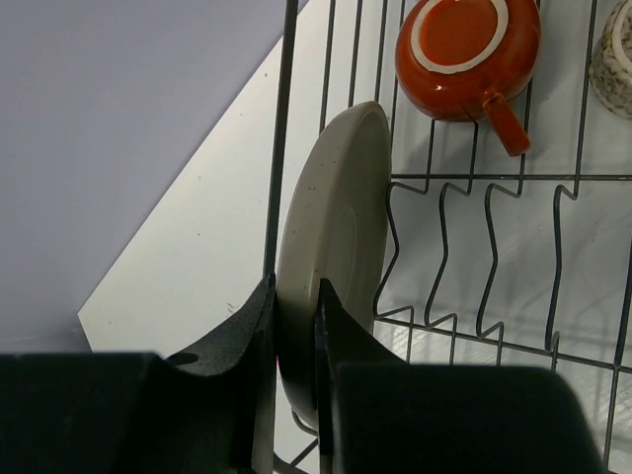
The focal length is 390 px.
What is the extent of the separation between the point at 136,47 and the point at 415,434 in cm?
36.0

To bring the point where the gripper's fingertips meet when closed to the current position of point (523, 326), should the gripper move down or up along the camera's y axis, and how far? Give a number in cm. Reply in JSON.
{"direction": "down", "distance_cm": 4.2}

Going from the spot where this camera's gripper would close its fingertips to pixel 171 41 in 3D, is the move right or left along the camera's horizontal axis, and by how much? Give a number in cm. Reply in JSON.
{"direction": "left", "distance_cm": 11.4}

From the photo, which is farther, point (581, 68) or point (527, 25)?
point (581, 68)

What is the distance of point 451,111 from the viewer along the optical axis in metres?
0.232

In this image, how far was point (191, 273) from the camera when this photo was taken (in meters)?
0.437

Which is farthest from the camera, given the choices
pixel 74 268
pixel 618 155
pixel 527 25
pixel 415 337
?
pixel 74 268

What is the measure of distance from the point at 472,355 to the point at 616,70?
7.62 inches

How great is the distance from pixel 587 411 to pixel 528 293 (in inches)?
3.13

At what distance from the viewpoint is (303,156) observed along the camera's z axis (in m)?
0.363

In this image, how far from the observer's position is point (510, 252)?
0.268m

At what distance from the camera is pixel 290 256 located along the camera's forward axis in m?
0.118

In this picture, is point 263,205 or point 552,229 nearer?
point 552,229

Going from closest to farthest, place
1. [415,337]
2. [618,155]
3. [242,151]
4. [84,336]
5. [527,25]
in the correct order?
[527,25], [618,155], [415,337], [242,151], [84,336]

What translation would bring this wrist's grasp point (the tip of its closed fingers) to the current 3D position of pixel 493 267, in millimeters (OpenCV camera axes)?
(132, 2, 123)

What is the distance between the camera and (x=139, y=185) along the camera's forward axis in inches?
16.96

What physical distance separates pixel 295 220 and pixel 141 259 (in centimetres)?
42.2

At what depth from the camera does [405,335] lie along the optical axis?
0.996 ft

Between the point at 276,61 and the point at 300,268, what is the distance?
1.070 ft

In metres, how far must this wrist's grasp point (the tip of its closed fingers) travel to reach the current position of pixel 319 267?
0.036

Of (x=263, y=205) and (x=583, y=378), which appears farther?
(x=263, y=205)

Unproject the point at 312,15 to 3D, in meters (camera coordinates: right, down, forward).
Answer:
(-0.002, -0.211, 0.360)

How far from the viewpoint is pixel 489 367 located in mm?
33

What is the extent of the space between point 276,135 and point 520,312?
0.664 ft

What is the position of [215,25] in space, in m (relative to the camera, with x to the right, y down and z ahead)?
(-0.086, -0.186, 0.332)

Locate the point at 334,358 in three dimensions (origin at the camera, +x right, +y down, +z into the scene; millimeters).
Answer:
(4, 23, 73)

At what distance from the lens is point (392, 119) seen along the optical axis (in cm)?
31.3
